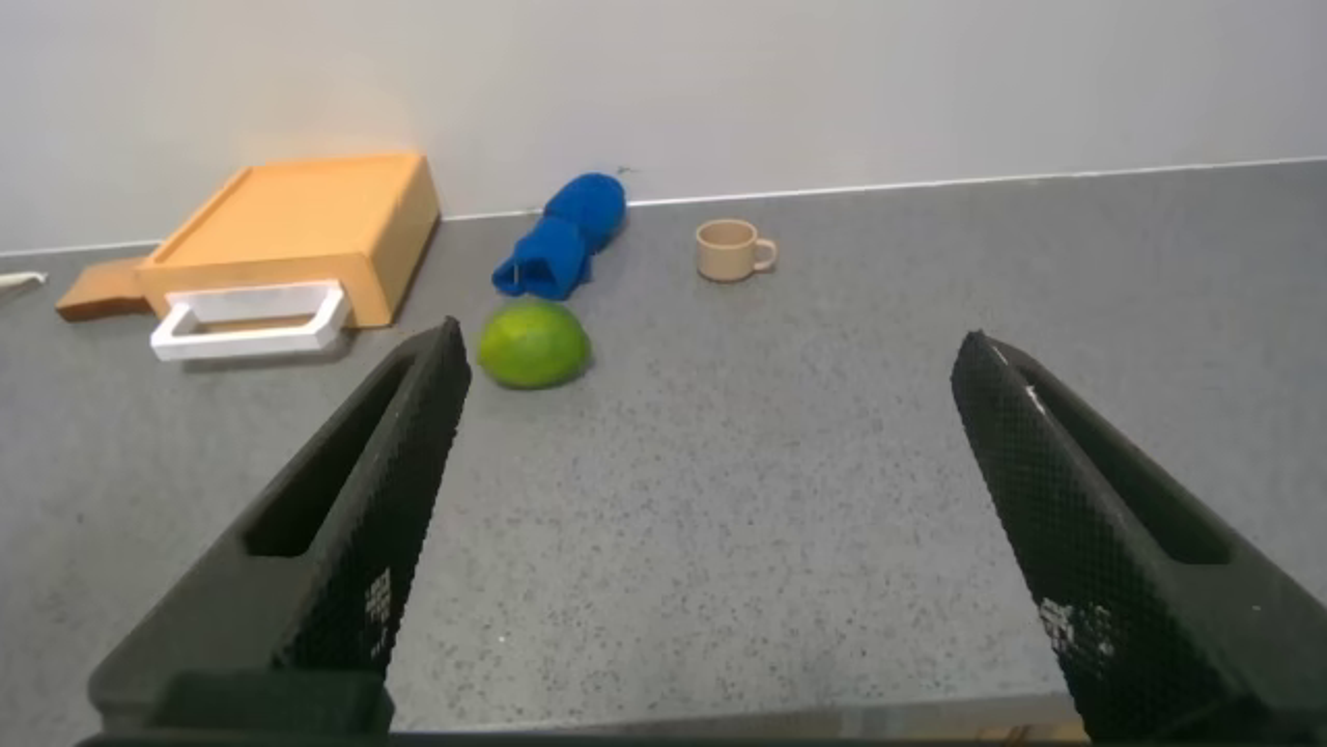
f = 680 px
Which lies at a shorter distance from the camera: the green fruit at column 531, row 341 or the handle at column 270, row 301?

The green fruit.

